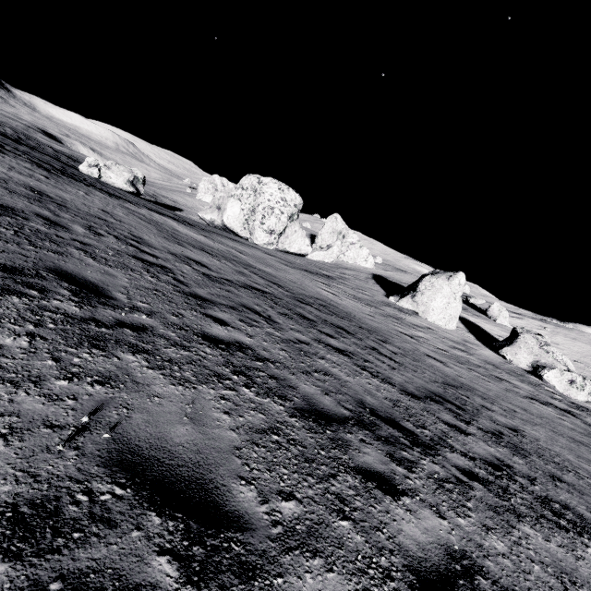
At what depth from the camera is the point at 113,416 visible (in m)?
2.68

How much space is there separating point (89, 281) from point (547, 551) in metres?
7.85

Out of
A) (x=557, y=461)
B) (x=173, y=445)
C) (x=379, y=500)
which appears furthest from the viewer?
(x=557, y=461)

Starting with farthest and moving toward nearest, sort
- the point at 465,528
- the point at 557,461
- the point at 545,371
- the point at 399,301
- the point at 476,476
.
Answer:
the point at 399,301 > the point at 545,371 > the point at 557,461 > the point at 476,476 > the point at 465,528

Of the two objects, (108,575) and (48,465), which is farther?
(48,465)

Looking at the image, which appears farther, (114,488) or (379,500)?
(379,500)

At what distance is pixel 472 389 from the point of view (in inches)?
446

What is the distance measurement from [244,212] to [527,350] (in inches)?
1107

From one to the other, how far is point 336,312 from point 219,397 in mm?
10661

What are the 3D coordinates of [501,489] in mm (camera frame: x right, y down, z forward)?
(3410, 3212, 4883)

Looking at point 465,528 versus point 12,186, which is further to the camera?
point 12,186

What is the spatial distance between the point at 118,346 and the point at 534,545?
592 cm

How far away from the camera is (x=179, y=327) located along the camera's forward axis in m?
5.07

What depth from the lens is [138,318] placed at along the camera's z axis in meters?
4.71

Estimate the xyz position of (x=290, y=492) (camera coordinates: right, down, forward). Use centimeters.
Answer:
(-5, 185, 278)

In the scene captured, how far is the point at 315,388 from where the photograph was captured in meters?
5.27

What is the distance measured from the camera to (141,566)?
1752 millimetres

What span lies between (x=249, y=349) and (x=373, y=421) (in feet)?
8.29

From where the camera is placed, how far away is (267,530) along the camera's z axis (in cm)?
232

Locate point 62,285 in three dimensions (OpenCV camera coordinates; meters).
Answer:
(-3.60, -0.15, 4.57)

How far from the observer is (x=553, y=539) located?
4184 mm

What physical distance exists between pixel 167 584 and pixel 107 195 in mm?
19960

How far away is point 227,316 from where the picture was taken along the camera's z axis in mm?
6711
